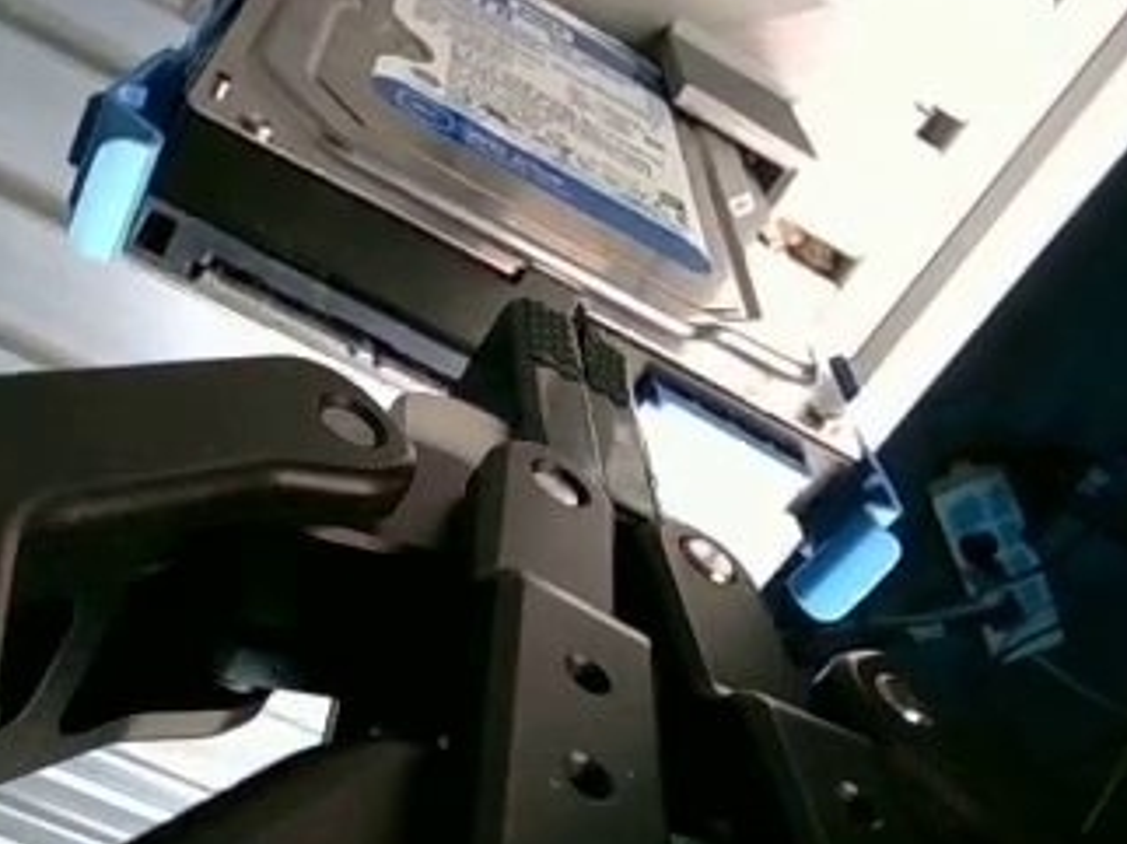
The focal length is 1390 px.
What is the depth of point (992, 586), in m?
1.357
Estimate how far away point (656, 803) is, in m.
0.086
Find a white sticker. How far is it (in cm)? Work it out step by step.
Location: (523, 85)
Endpoints: (397, 14), (688, 175)
Span in pixels = sqrt((688 - 397)^2 + (175 - 14)^2) = 333 px
True span ≈ 5.7 cm
Depth = focal length * true span / span in pixels = 1390 * 5.7 / 333 = 23.8 cm
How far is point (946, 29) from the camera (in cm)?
30.8
